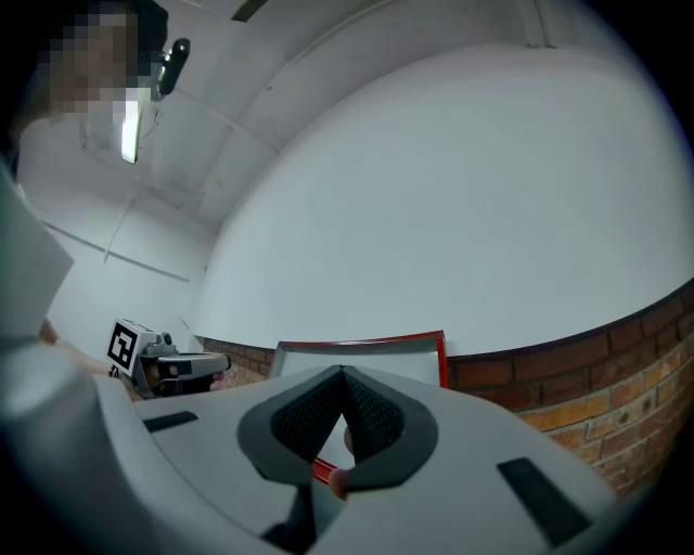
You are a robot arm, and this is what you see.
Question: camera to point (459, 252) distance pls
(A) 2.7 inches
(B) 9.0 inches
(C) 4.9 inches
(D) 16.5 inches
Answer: B

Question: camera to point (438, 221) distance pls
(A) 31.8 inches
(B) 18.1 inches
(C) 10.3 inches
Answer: C

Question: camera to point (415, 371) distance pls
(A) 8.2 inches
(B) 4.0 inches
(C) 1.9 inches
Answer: A

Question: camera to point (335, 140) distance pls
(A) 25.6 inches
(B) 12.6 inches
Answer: A

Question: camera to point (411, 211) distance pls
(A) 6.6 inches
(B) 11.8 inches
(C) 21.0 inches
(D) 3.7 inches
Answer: B

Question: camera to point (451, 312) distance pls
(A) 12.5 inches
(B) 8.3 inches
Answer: B

